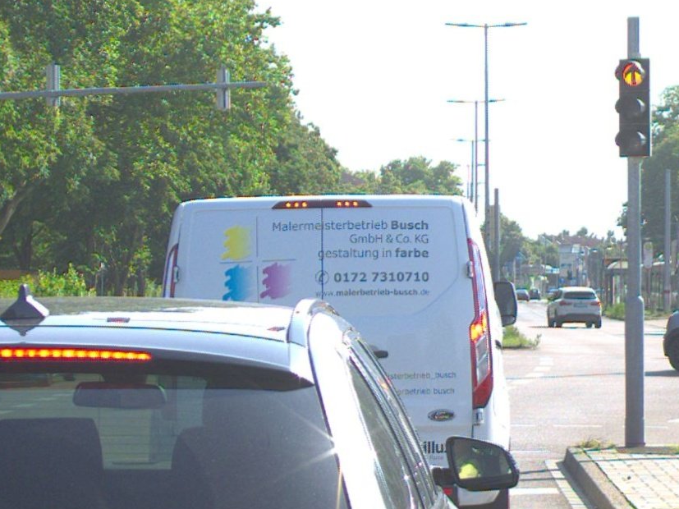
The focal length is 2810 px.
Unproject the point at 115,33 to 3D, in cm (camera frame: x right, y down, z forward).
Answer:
(-531, -521, 6698)

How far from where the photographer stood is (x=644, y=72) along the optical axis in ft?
75.3

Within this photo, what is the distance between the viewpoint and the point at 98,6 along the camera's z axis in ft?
219

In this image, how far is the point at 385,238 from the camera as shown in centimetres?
1475

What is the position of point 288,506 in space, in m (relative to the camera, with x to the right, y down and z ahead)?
(-0.09, 0.42, 4.72)

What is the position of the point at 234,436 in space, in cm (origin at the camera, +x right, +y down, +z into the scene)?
(-17, 30, 467)

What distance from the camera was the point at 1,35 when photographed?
5959 centimetres

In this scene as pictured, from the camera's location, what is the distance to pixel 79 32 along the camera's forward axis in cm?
6632

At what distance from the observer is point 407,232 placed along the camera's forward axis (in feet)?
48.5

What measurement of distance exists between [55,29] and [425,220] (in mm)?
52153

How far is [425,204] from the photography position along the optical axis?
14826 mm

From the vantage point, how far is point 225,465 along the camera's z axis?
4716mm

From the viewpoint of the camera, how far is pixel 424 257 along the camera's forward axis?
14757 millimetres
